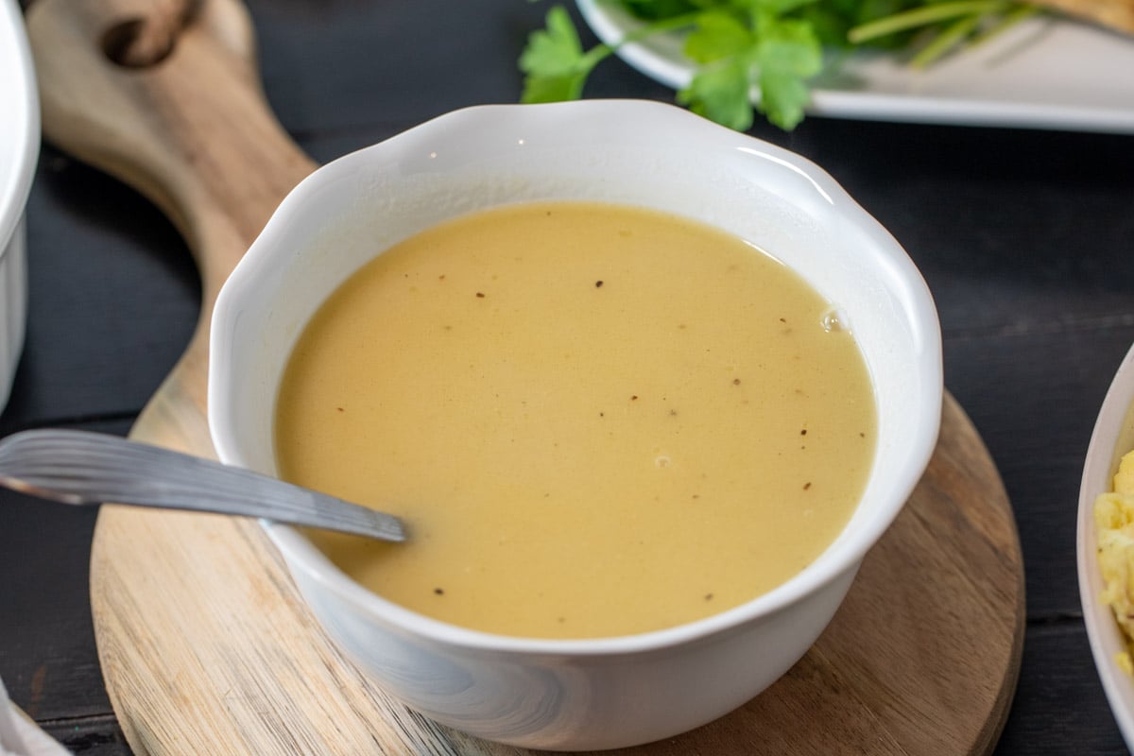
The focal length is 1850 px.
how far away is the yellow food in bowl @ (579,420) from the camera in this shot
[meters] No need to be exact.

0.32 meters

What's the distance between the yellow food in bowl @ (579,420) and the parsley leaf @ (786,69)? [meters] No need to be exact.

0.13 meters

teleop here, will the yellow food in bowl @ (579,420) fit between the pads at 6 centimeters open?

nope

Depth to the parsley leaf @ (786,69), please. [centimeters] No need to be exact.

41 centimeters

